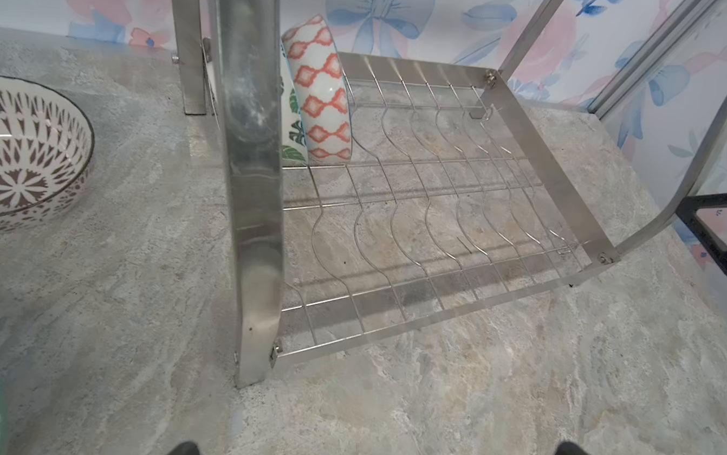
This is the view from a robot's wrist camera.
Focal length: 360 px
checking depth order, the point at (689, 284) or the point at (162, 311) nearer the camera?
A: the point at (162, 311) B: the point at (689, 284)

A

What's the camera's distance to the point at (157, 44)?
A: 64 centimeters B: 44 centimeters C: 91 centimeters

B

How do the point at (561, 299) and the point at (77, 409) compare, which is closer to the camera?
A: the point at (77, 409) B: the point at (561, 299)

A

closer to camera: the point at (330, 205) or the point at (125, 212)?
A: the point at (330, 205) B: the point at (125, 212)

B

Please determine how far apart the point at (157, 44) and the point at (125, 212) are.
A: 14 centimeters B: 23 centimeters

B

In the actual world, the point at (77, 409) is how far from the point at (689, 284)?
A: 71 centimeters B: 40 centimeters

A

